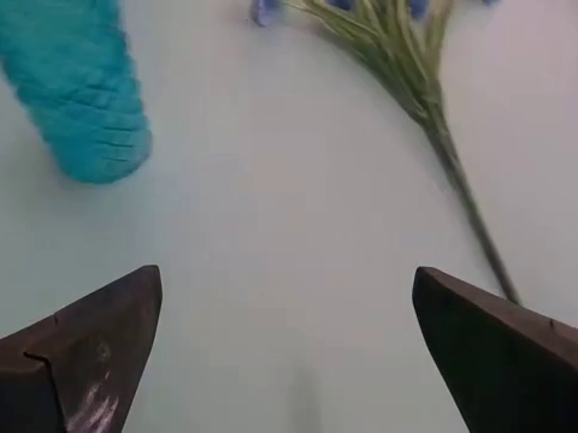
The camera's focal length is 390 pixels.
From the current fingertip position, the blue vase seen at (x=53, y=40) is reached by moving 82 mm to the left, 67 mm up and 55 mm forward.
